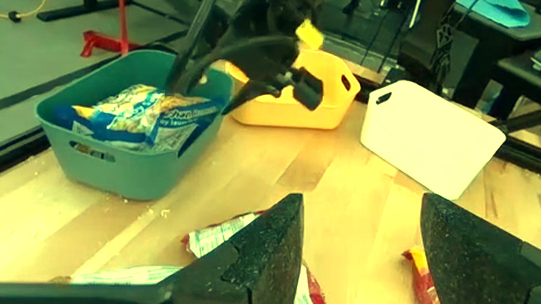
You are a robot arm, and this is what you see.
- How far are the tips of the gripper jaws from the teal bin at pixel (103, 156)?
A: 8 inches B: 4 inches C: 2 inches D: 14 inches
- D
